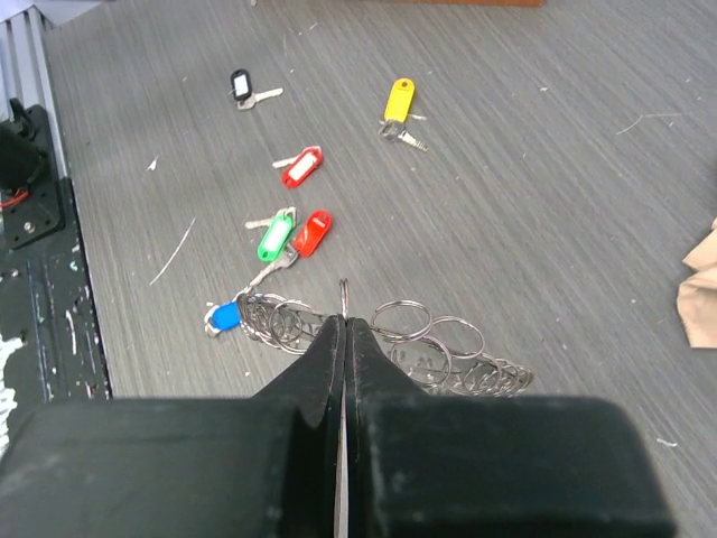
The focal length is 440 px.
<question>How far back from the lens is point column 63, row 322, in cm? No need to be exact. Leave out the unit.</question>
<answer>44</answer>
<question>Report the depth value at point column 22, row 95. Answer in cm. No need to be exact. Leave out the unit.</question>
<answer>58</answer>
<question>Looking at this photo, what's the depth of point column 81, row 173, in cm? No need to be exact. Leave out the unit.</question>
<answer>51</answer>
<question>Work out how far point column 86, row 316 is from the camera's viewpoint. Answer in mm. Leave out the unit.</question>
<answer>439</answer>
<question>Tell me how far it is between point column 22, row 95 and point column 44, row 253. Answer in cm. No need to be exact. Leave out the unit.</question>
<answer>26</answer>
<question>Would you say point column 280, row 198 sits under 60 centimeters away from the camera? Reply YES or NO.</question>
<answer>YES</answer>
